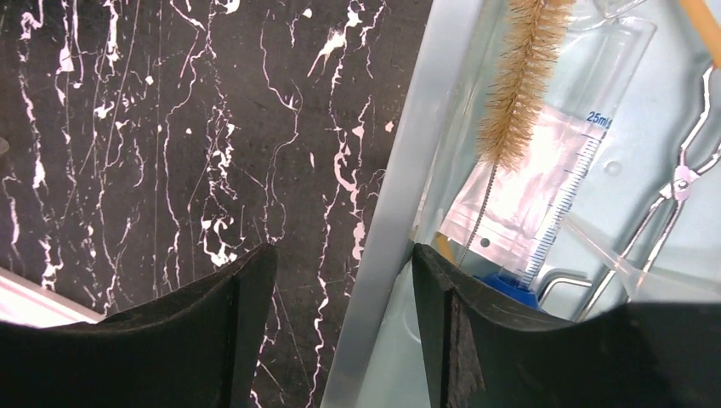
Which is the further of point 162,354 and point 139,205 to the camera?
point 139,205

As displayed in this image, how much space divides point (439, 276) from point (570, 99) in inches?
6.45

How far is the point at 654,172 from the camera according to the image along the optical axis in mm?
208

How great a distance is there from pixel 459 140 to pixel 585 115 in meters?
0.071

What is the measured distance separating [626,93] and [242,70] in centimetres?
23.8

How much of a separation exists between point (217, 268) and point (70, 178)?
0.517 feet

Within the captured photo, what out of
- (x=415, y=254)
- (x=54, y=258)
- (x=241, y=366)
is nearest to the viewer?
(x=241, y=366)

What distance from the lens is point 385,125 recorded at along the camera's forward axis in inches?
9.52

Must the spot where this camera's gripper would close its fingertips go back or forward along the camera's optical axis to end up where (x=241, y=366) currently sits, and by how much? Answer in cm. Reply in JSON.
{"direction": "back", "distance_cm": 4.6}

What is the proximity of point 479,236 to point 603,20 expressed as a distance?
13.6cm

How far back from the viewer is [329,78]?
24.4 cm

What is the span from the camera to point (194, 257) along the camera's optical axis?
1.009ft

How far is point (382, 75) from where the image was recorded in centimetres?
23.5

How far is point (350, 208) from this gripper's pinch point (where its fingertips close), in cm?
11.4

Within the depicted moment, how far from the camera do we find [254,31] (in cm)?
24.9

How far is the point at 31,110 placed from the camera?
31.4cm

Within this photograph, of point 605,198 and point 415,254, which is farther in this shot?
point 605,198

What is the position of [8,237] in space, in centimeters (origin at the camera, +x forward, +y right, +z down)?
(36.0, -34.7, 2.9)

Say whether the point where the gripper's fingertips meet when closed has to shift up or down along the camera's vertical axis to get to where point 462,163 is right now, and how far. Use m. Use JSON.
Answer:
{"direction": "up", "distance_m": 0.045}

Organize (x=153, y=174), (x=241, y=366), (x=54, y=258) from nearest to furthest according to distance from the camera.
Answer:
(x=241, y=366), (x=153, y=174), (x=54, y=258)

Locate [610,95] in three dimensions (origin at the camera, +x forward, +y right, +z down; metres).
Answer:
(0.202, 0.138, -0.062)

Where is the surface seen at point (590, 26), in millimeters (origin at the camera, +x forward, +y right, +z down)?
(196, 123, -97)

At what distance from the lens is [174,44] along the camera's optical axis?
0.873 feet

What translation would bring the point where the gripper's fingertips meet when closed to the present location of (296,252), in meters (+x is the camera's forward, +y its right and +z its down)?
(0.132, -0.042, 0.017)

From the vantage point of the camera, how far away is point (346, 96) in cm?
24.4

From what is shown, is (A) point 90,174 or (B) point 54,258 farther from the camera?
(B) point 54,258

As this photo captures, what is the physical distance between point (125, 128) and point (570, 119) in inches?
12.65
